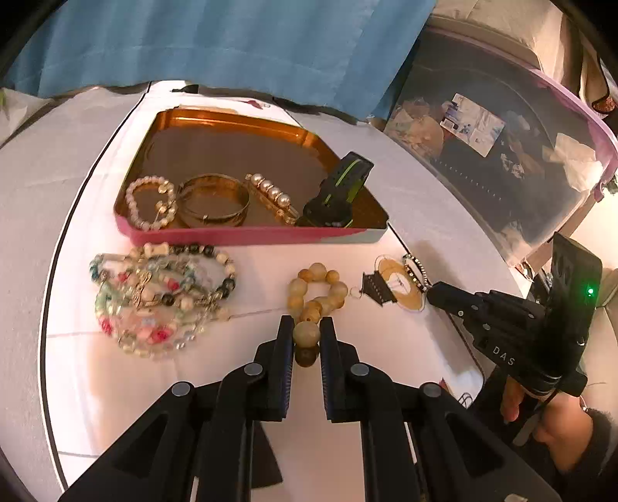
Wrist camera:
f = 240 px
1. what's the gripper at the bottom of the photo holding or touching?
it looks like it has a beaded bracelet with tan and cream beads between its jaws.
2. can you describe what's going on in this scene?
a tray with some jewelry and a black and green item in it sits on a white surface, with a pile of beaded bracelets and a few other small things in front of it. a black gripper reaches in from the bottom, and on the right a hand holds another black gripper device with a small green light. there's blue fabric at the back and a see-through container off to the right.
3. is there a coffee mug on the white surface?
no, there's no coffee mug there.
4. Would you say the black-and-green watch at <336, 193> lies more than 10cm from where the camera is? Yes or no?
Yes.
5. Estimate the distance between the camera and the gold-lined tin tray at <247, 234>. Answer in a sentence.
Looking through the camera, the gold-lined tin tray at <247, 234> is about 15.9cm away.
6. Length of the straight line joining the black-and-green watch at <336, 193> and the gold-lined tin tray at <247, 234>? Answer in a sentence.
The vector from the black-and-green watch at <336, 193> to the gold-lined tin tray at <247, 234> has a length of 7.5cm.
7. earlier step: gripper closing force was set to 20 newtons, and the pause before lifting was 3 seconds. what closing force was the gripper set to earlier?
it was set to 20 newtons.
